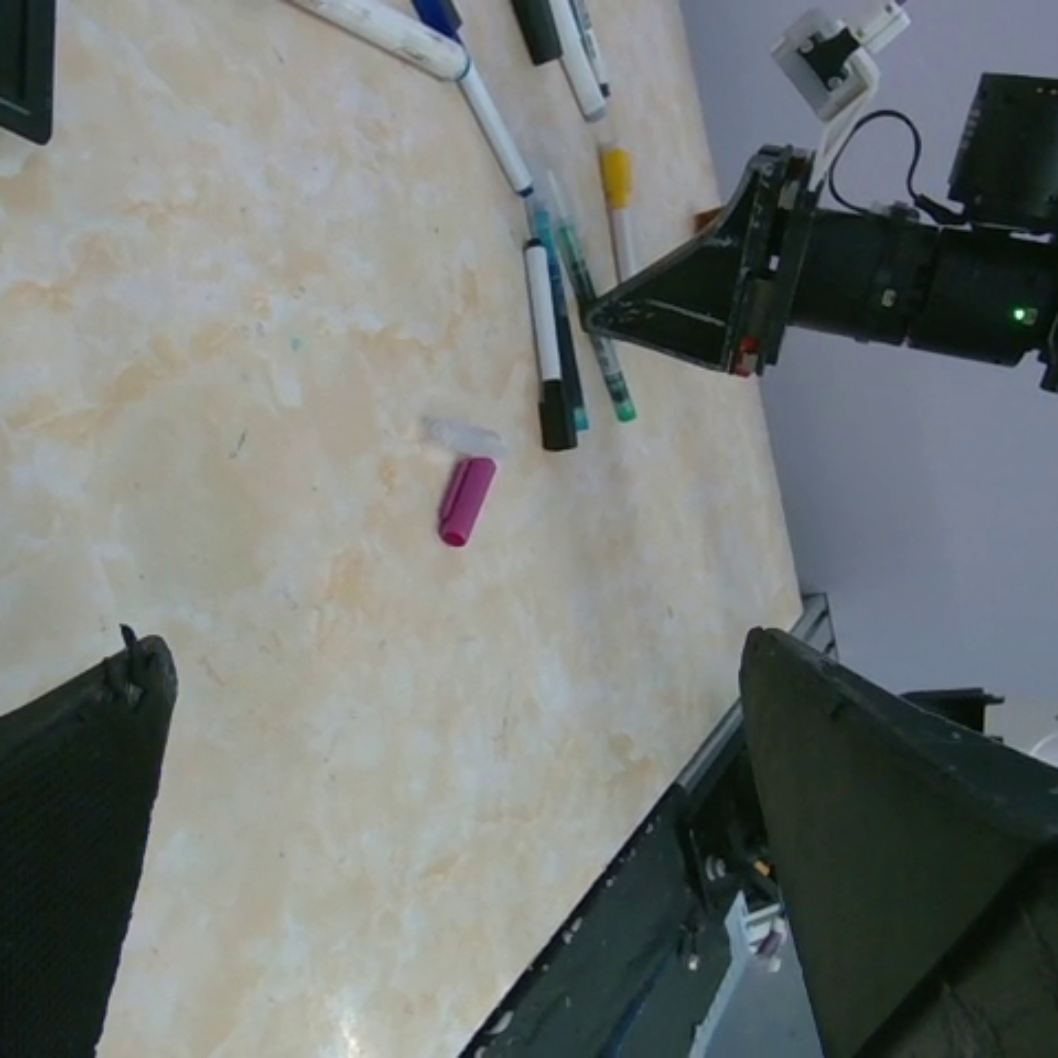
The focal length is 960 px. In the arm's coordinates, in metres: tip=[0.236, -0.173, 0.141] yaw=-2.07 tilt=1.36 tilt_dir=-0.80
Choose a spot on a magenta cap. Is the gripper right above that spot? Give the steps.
Magenta cap: pixel (463, 501)
Going straight down, the gripper lands at: (11, 715)
Error right in the image ≈ 0.169 m
Error up in the image ≈ 0.104 m
Image right, in the arm's axes = (cos(yaw), sin(yaw)) = (cos(-2.07), sin(-2.07)) = (-0.479, -0.878)
Image up, in the arm's axes = (-sin(yaw), cos(yaw)) = (0.878, -0.479)
Move = error right × image right + error up × image up = 0.169 × (-0.479, -0.878) + 0.104 × (0.878, -0.479) = (0.010, -0.198) m
Goal = tip + move = (0.236, -0.173) + (0.010, -0.198) = (0.246, -0.371) m
Distance to move = √(0.010² + (-0.198)²) = 0.198 m
Lined up (within 0.02 m)? 0.198 ≥ 0.02, so no
